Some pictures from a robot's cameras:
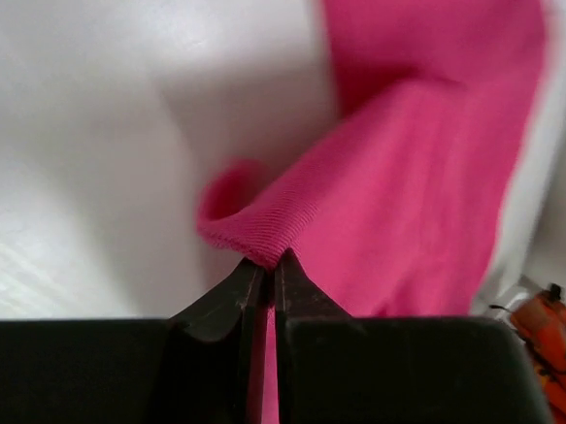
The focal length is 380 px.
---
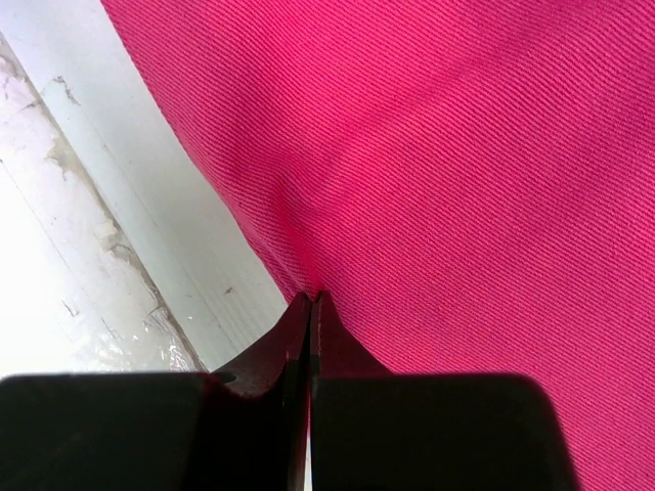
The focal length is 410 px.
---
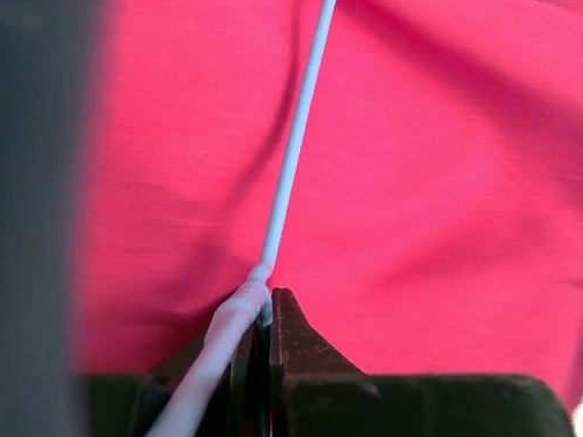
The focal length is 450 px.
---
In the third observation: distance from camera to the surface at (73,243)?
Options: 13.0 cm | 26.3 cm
13.0 cm
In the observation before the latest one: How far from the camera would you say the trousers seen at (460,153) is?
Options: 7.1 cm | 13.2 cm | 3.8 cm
13.2 cm
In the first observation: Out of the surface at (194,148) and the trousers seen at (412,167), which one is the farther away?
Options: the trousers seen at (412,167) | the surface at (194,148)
the trousers seen at (412,167)
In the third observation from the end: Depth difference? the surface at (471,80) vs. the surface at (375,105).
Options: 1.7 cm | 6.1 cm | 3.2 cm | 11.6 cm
6.1 cm
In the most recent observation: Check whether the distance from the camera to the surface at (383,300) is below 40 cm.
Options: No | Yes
Yes
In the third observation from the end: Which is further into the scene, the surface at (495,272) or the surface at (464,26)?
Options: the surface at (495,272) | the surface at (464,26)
the surface at (495,272)
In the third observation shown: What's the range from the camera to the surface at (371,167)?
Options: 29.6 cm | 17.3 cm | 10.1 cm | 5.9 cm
17.3 cm
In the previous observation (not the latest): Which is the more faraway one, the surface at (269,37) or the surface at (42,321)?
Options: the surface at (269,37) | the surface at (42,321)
the surface at (42,321)
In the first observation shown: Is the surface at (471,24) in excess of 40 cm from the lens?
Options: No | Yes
No
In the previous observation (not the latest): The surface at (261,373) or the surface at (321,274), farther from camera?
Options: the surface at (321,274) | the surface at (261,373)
the surface at (321,274)
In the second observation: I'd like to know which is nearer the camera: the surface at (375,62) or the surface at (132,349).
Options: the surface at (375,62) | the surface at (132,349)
the surface at (375,62)
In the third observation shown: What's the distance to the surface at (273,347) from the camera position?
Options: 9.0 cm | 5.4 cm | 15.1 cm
9.0 cm
